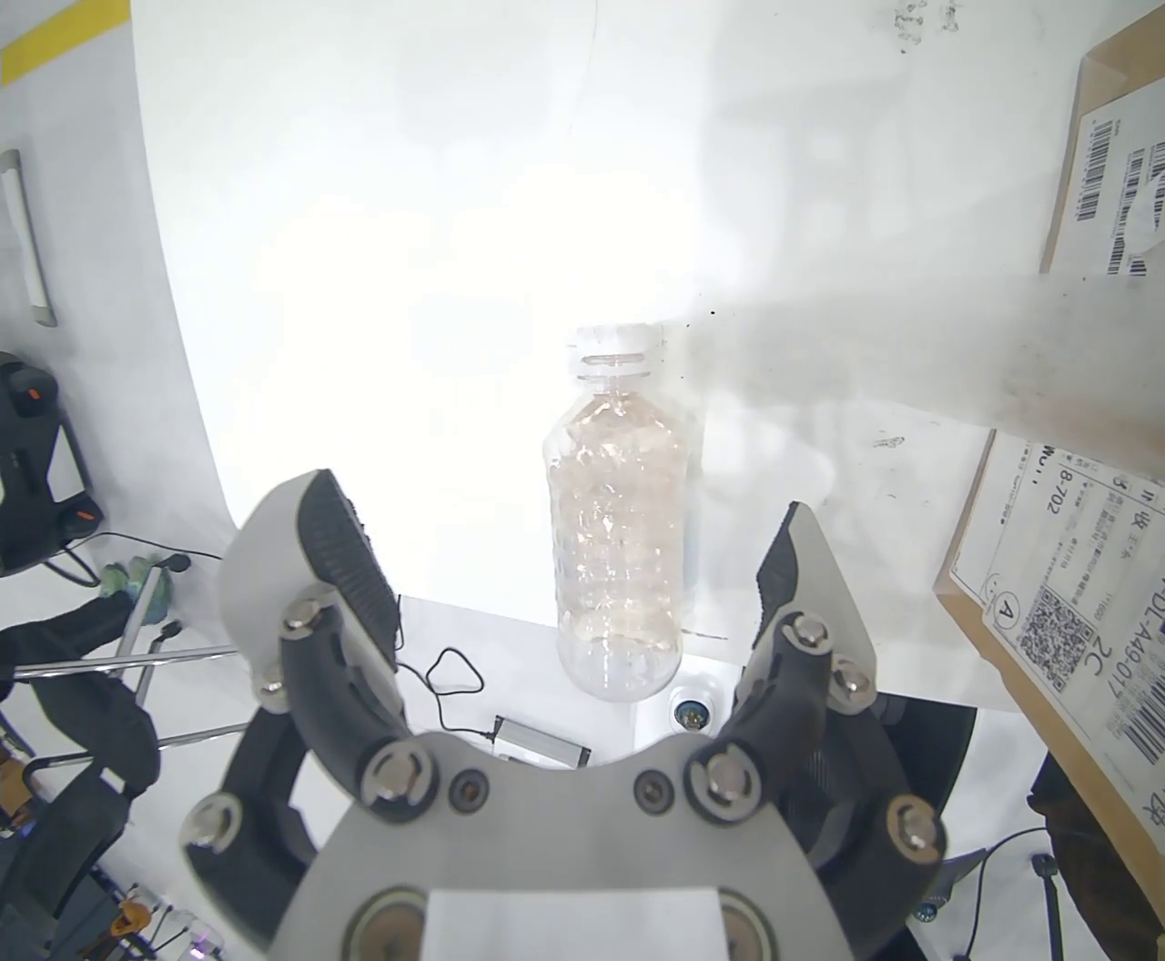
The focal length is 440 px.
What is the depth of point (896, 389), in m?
0.19
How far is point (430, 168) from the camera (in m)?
0.21
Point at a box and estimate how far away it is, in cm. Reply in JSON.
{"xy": [1041, 591], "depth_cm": 14.5}
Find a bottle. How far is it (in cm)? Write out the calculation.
Location: (616, 455)
Endpoints: (551, 518), (685, 509)
Span in the image = sqrt((685 - 551)^2 + (518 - 509)^2) = 134 px
Physical span: about 6.4 cm
Depth = focal length * physical span / span in the image = 440 * 6.4 / 134 = 21.0 cm
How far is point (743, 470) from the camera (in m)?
0.22
